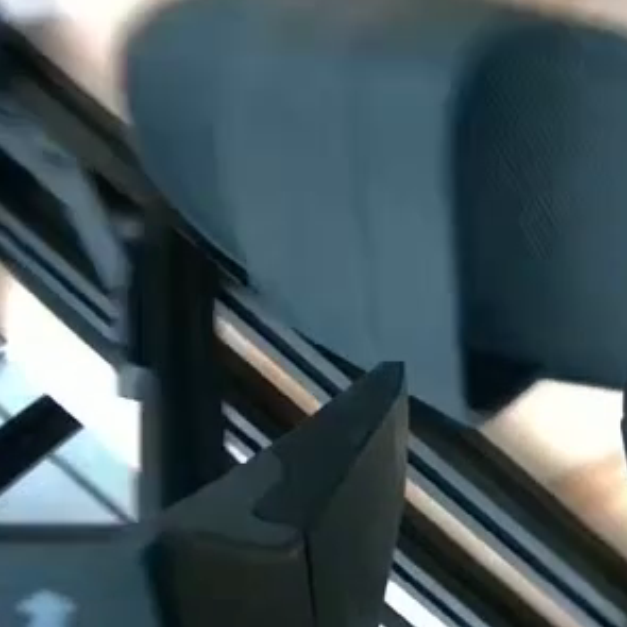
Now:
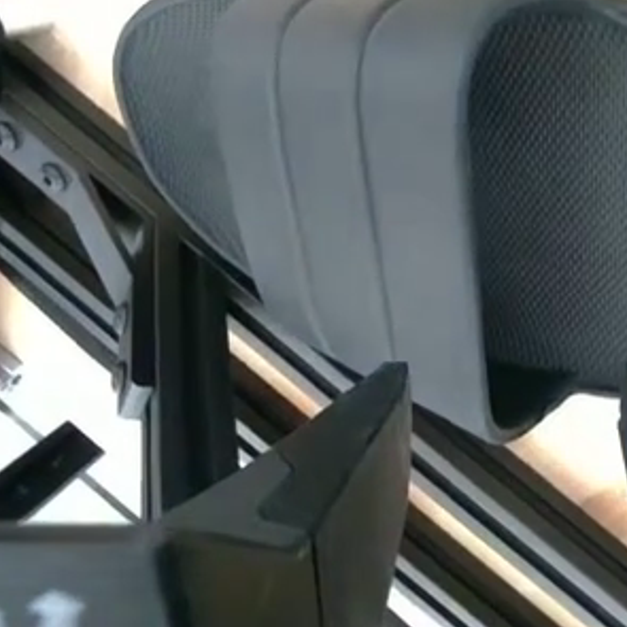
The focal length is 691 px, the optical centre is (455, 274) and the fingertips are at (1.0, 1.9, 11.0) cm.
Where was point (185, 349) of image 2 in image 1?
[175, 334]
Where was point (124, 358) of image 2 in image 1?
[119, 340]
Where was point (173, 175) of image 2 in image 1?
[169, 169]
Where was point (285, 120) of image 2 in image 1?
[280, 125]
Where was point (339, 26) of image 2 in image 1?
[336, 50]
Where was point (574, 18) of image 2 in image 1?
[552, 45]
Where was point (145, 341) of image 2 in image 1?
[140, 325]
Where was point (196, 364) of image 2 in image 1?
[187, 349]
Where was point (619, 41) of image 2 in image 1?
[593, 67]
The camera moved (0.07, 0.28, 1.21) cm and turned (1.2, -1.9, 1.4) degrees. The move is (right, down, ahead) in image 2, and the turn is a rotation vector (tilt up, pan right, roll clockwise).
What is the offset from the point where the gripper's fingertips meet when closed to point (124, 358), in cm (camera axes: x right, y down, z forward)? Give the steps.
Match in image 1: (119, 340)
Lens distortion: small
Corrected for the turn = (119, 340) rotated by (-1.2, 1.9, -1.4) degrees = (148, 361)
Parallax in x = 148 - 124 = 24 px
Pixels from centre = 148 - 455 = -307 px
Depth = (focal length * move right - pixels from centre * move ahead) / parallax = (691 * 0.07 - (-307) * 1.21) / 24 = (48.37 - (-371.47)) / 24 = 419.84 / 24 = 17.5 cm
Right of the camera = (x - centre x) * depth / focal length = (124 - 455) * 17.5 / 691 = -8.4 cm
Down from the camera = (y - centre y) * depth / focal length = (358 - 274) * 17.5 / 691 = 2.1 cm
Offset = (right, down, depth) - fingertips = (-8.4, 2.1, 17.5) - (1.0, 1.9, 11.0) = (-9.4, 0.2, 6.5) cm
Between the fingers? no
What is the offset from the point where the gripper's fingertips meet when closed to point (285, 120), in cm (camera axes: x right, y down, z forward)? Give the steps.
Match in image 1: (280, 125)
Lens distortion: small
Corrected for the turn = (280, 125) rotated by (-1.2, 1.9, -1.4) degrees = (302, 145)
Parallax in y = 145 - 120 = 25 px
Pixels from centre = 145 - 274 = -129 px
Depth = (focal length * move down - pixels from centre * move ahead) / parallax = (691 * 0.28 - (-129) * 1.21) / 25 = (193.48 - (-156.09)) / 25 = 349.57 / 25 = 14.0 cm
Right of the camera = (x - centre x) * depth / focal length = (285 - 455) * 14.0 / 691 = -3.4 cm
Down from the camera = (y - centre y) * depth / focal length = (120 - 274) * 14.0 / 691 = -3.1 cm
Offset = (right, down, depth) - fingertips = (-3.4, -3.1, 14.0) - (1.0, 1.9, 11.0) = (-4.4, -5.0, 3.0) cm
Between the fingers? no
